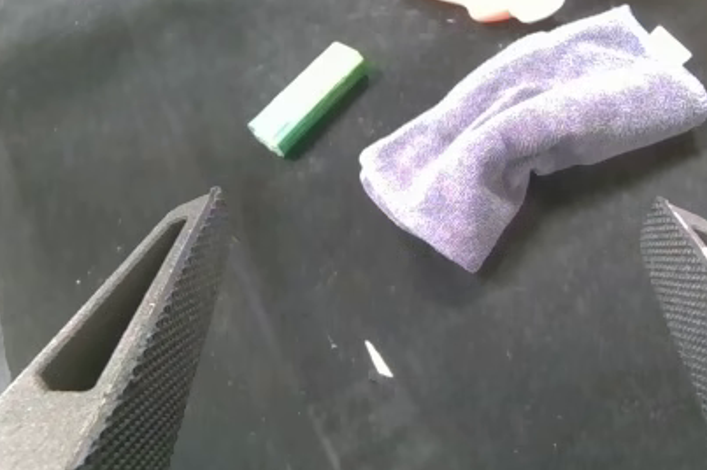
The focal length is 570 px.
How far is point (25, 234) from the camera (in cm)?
38.4
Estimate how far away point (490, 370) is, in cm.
26.7
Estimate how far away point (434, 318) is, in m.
0.285
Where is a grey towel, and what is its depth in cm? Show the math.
Position in the image: (574, 99)
Endpoints: (394, 221), (653, 53)
Size in the image = √((653 - 394)² + (221 - 53)²) = 309 px
Real size ≈ 15.9 cm
Distance = focal length × real size / size in the image = 570 × 15.9 / 309 = 29.3 cm
